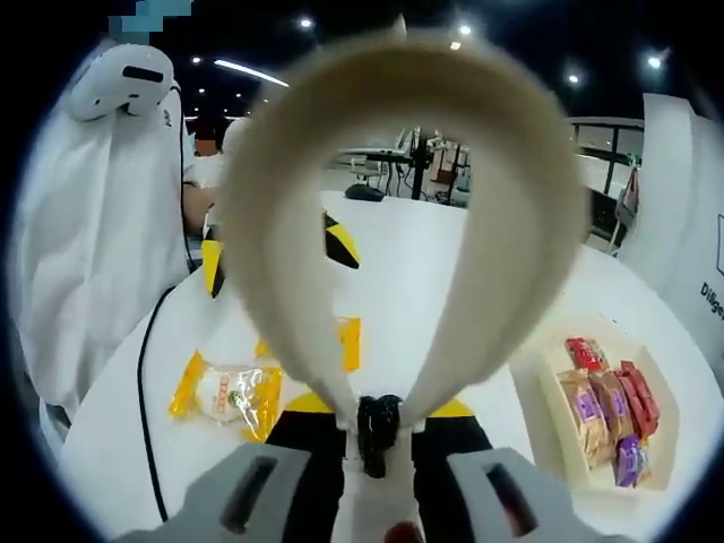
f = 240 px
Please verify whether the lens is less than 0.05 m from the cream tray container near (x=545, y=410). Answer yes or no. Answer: No
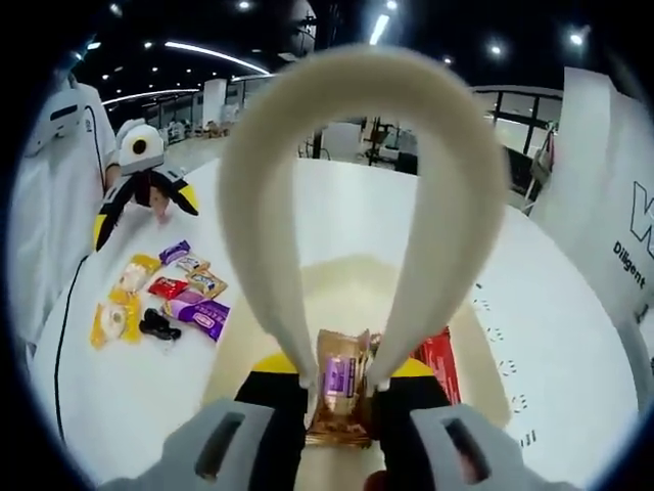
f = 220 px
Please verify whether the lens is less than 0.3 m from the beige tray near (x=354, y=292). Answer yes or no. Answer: Yes
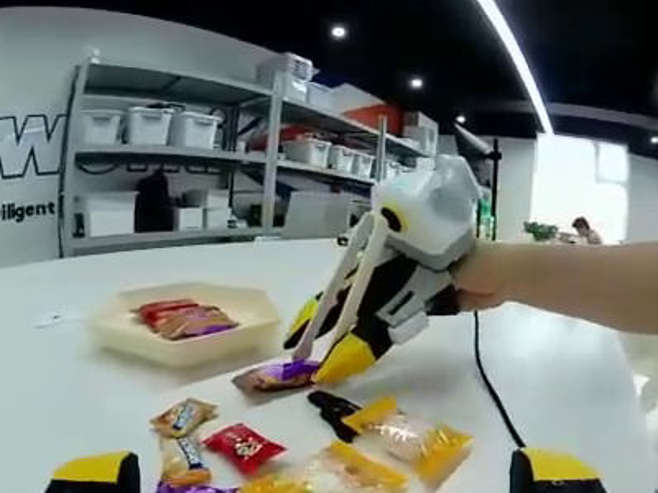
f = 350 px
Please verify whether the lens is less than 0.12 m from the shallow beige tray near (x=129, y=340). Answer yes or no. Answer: No
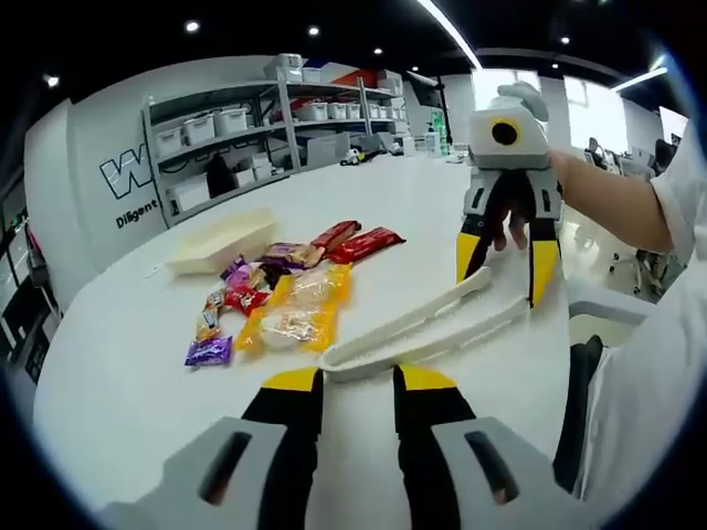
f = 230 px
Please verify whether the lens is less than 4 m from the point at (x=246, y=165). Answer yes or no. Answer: Yes
